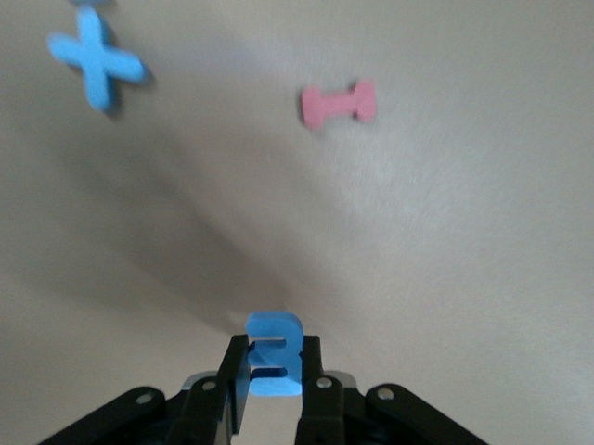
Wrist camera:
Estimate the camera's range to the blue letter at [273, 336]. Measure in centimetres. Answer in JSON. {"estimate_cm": 14.9}
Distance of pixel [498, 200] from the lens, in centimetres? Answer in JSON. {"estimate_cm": 16.6}
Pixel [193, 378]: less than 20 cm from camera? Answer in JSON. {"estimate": true}
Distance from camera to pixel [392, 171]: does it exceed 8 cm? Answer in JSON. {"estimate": true}
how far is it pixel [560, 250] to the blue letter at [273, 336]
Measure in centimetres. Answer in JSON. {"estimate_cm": 14.3}
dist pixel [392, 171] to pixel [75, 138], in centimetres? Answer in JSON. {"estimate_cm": 14.0}
